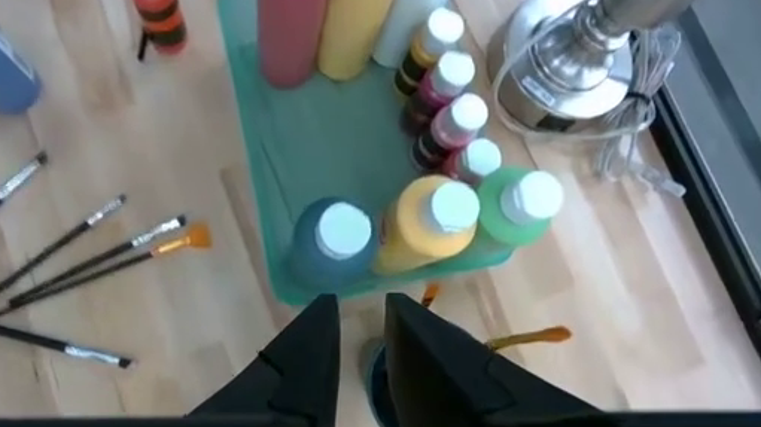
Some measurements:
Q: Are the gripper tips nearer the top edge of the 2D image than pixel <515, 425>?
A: Yes.
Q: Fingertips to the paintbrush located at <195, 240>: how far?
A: About 12.4 inches.
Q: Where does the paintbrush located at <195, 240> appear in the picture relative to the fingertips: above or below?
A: Above.
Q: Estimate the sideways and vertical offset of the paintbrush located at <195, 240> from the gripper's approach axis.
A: Left 4.7 inches, down 3.5 inches.
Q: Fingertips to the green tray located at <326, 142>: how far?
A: About 13.2 inches.
